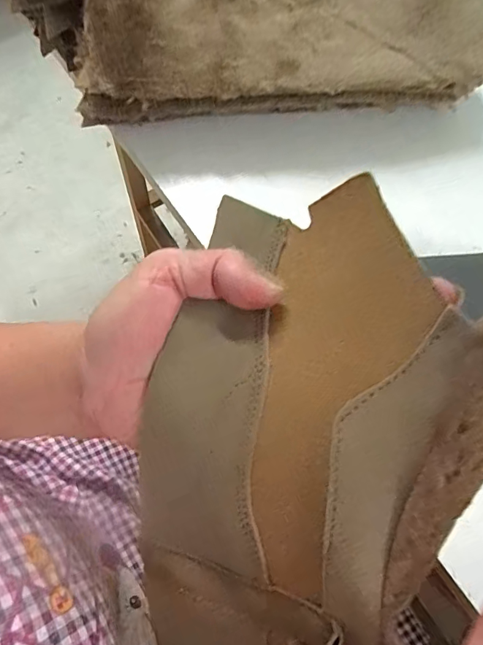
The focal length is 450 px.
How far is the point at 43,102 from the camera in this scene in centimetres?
140.2

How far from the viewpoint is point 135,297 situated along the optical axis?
188 millimetres

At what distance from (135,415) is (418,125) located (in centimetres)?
40.5

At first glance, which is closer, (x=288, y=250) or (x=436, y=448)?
(x=436, y=448)

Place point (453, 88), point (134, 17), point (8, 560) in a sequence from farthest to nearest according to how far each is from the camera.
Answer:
1. point (453, 88)
2. point (134, 17)
3. point (8, 560)

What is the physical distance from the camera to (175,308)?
0.192 metres

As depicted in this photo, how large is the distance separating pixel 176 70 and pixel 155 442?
321 mm

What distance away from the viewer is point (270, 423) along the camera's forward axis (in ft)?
0.558

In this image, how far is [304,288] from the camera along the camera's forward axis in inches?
7.42

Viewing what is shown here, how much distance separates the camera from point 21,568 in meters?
0.198

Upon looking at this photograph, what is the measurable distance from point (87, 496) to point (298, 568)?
0.289 metres

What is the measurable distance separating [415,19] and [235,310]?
0.357 metres

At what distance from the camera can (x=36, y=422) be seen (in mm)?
222

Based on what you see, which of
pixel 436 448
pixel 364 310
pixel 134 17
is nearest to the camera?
pixel 436 448

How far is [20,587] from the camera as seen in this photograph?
0.190 metres

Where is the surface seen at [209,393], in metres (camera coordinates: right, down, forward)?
(-0.013, 0.029, 0.182)

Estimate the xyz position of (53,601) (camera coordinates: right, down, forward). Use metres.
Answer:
(-0.085, 0.126, 0.198)

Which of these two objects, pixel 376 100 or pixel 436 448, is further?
pixel 376 100

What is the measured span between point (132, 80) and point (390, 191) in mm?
250

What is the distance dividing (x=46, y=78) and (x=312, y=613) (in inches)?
66.81

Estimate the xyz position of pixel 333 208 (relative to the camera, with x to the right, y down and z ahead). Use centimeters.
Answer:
(3.8, -4.7, 19.2)

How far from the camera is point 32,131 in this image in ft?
4.515

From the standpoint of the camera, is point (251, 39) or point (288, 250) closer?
point (288, 250)
